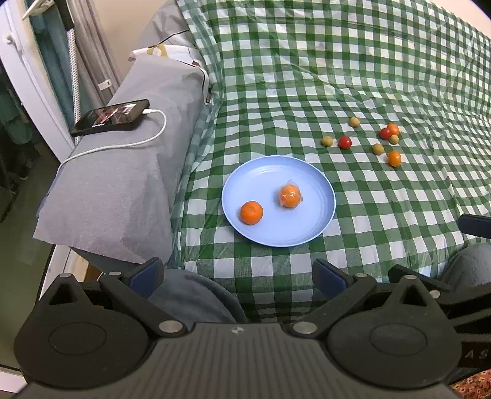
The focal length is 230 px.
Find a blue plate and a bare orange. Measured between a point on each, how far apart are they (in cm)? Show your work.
Blue plate: pixel (306, 233), depth: about 35.9 cm
Bare orange: pixel (251, 212), depth: about 36.6 cm
Offset in the image plane: about 9.6 cm
Depth offset = 36.6 - 35.9 = 0.7 cm
Distance = sqrt(offset in the image plane^2 + depth offset^2) = sqrt(9.6^2 + 0.7^2) = 9.6 cm
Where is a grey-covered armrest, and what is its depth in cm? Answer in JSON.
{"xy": [117, 190], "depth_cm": 27.4}
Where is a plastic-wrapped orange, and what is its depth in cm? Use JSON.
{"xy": [290, 195], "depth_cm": 37.4}
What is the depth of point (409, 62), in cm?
52.0
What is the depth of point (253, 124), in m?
0.55
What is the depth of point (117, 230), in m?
0.25
